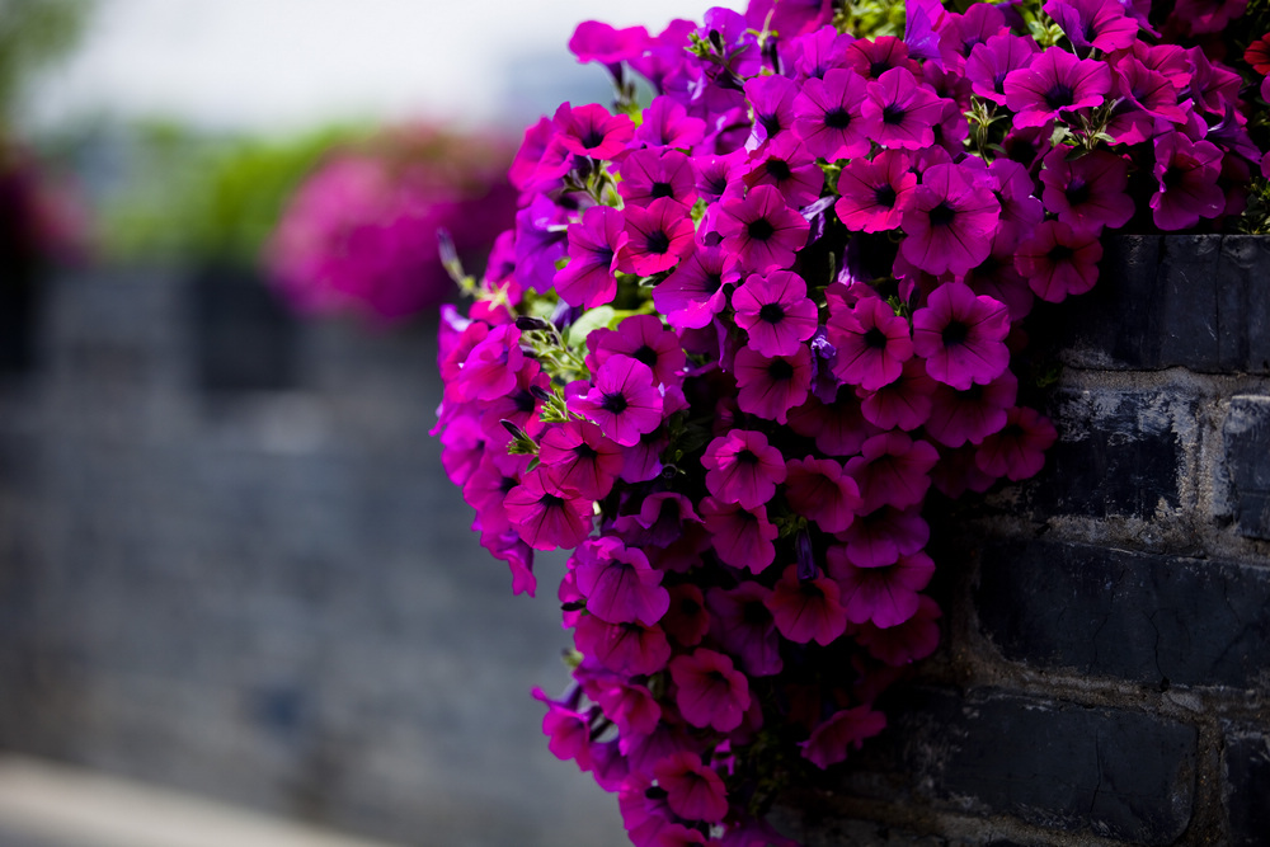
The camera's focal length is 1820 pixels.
**Question:** Before I pick it up, is the magenta flower at [949, 221] wider than 4 centimetres? True or false?
**Answer:** True.

**Question:** Any idea how far the black brick at [1113, 453] is from the magenta flower at [949, 221]? I need it in centimeters.
**Answer:** 17.0

**Question:** Estimate the camera's range to the black brick at [1113, 453]. I need it in centimeters.
**Answer:** 108.6

**Question:** distance from camera to the magenta flower at [949, 221]? I need it in centimeters.
**Answer:** 106.9

